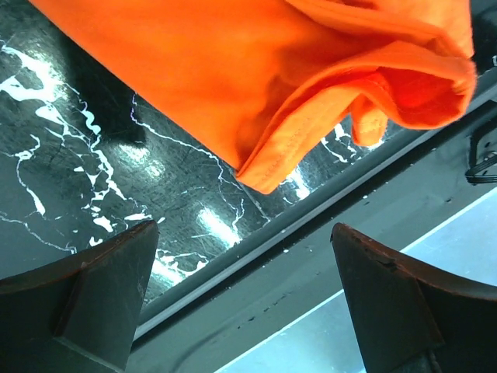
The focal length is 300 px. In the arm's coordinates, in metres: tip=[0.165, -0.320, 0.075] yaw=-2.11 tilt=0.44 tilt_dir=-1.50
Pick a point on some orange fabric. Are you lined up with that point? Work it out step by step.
Orange fabric: pixel (258, 77)
Where the gripper would land: (212, 165)
Offset right in the image ~ 0.027 m
Offset up in the image ~ 0.057 m
Image right, in the arm's axes = (cos(yaw), sin(yaw)) = (cos(-2.11), sin(-2.11)) = (-0.513, -0.858)
Image up, in the arm's axes = (-sin(yaw), cos(yaw)) = (0.858, -0.513)
Move = offset right * image right + offset up * image up = 0.027 * (-0.513, -0.858) + 0.057 * (0.858, -0.513) = (0.035, -0.052) m
New position = tip + move = (0.165, -0.320) + (0.035, -0.052) = (0.200, -0.372) m
Length of the move = sqrt(0.035**2 + (-0.052)**2) = 0.063 m
Lined up (within 0.02 m)? 0.063 >= 0.02, so no
